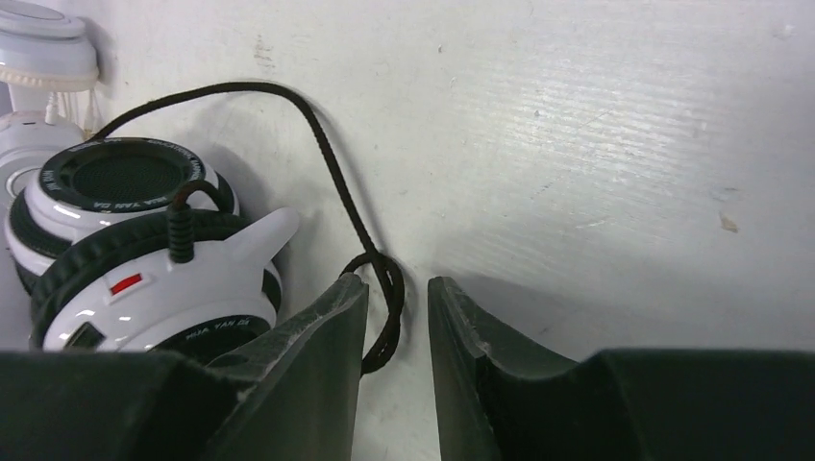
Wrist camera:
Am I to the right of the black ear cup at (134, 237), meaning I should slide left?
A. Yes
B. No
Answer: A.
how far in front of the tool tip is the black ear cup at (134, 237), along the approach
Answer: 19 millimetres
